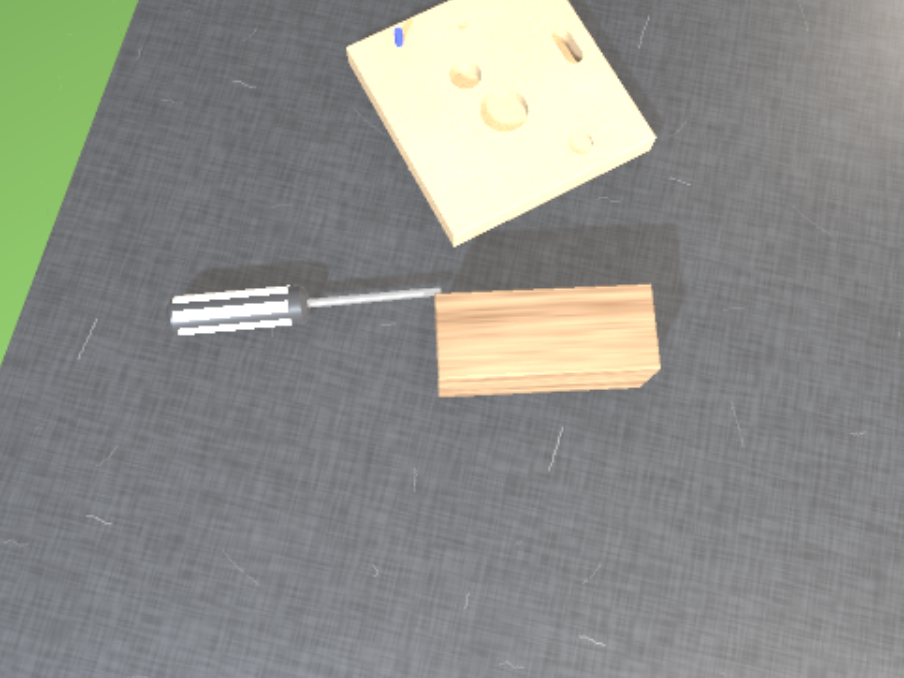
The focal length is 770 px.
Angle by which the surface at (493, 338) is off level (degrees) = 0 deg
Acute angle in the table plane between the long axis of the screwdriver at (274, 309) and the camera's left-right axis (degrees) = 6 deg
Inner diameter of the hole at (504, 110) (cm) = 3 cm
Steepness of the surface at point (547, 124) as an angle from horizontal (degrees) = 0 deg
